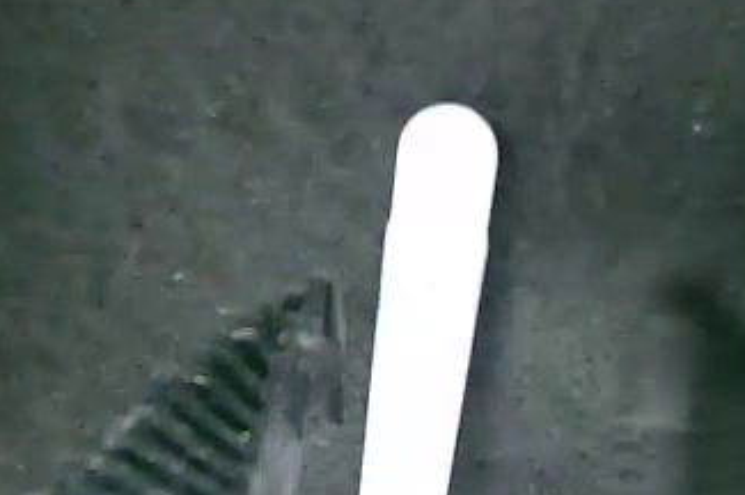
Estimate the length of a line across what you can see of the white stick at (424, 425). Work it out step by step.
True span ≈ 1.2 cm
Endpoints: (368, 419), (457, 429)
Span in the image = √((457 − 368)² + (429 − 419)²) = 90 px
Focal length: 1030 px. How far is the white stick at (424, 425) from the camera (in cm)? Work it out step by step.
Depth = focal length × true span ÷ span in the image = 1030 × 1.2 ÷ 90 = 13.7 cm
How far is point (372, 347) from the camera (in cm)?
13.9
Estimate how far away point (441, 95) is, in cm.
12.2
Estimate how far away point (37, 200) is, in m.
0.133
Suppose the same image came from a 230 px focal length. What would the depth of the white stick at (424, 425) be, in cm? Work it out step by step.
Depth = focal length × true span ÷ span in the image = 230 × 1.2 ÷ 90 = 3.1 cm
